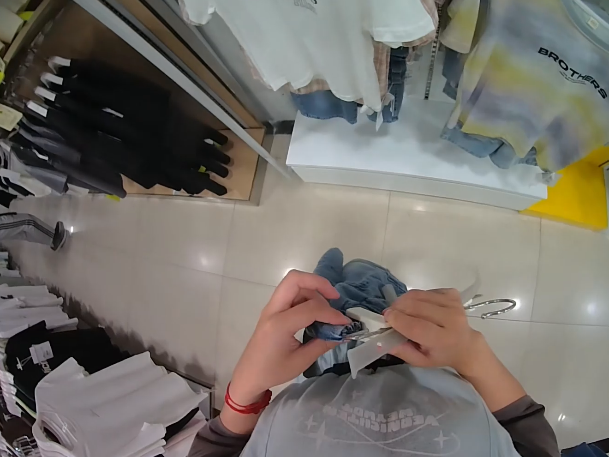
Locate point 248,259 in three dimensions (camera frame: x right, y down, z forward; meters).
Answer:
(-0.286, 0.152, 1.423)

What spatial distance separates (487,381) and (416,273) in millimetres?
1039

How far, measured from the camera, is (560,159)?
438 millimetres

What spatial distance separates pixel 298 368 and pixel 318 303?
0.211 ft

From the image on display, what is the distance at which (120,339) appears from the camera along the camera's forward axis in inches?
64.40

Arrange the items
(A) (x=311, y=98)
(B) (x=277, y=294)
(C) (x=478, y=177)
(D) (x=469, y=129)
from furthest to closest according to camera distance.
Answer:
(C) (x=478, y=177), (A) (x=311, y=98), (D) (x=469, y=129), (B) (x=277, y=294)

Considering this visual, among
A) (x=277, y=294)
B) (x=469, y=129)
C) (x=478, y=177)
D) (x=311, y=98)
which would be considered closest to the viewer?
(x=277, y=294)

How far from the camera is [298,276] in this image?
0.808ft

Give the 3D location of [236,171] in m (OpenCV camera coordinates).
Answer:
(-0.346, -0.289, 1.401)

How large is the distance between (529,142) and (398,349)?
1.844 feet

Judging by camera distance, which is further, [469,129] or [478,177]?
[478,177]

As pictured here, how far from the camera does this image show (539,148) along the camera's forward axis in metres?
0.493

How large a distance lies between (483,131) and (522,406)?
57.2 centimetres

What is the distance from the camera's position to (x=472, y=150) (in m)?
0.660

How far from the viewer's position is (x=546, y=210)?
1.044 meters

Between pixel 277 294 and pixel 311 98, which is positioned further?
pixel 311 98

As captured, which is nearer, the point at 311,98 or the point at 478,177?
the point at 311,98

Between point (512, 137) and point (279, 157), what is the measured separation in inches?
46.84

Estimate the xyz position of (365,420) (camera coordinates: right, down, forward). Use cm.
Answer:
(5.0, 17.0, 20.6)

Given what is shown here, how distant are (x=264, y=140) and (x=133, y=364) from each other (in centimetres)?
124.7

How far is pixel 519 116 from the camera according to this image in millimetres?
409

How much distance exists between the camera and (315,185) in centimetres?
131.7

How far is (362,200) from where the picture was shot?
125.4 cm
